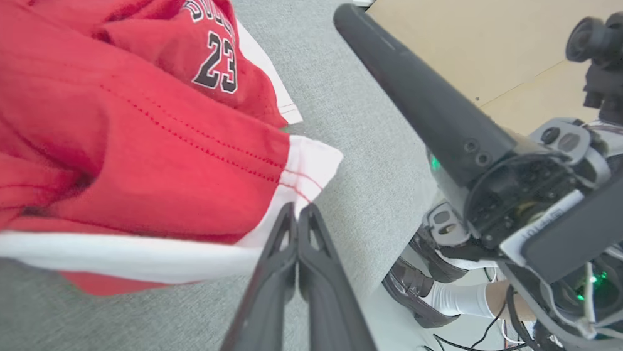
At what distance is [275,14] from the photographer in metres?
0.360

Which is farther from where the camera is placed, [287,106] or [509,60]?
[509,60]

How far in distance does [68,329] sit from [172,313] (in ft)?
0.151

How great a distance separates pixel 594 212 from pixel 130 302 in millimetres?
186

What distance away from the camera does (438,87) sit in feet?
0.338

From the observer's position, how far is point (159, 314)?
15.3cm

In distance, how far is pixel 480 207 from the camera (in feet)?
0.359

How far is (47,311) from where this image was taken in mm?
124

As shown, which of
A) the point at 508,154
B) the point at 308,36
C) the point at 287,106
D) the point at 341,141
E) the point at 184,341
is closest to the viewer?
the point at 508,154

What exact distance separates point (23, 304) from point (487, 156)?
0.620ft

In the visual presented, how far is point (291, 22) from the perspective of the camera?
375 millimetres

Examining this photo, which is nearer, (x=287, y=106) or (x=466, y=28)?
(x=287, y=106)

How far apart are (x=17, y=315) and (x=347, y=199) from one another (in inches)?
9.11

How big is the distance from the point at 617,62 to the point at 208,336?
0.220m

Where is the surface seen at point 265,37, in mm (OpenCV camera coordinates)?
(-48, -145, 324)

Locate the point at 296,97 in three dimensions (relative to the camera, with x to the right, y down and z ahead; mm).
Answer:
(-15, -78, 309)

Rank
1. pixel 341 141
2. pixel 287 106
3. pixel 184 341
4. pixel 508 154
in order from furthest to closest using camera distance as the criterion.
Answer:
pixel 341 141
pixel 287 106
pixel 184 341
pixel 508 154

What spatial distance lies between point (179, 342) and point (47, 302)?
2.49 inches

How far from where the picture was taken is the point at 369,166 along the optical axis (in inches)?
13.30

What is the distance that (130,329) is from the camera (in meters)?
0.142

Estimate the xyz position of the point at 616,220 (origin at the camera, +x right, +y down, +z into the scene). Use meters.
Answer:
(0.085, 0.013, 0.088)

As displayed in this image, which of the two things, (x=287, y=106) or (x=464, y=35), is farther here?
(x=464, y=35)

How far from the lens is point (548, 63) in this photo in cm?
96.4
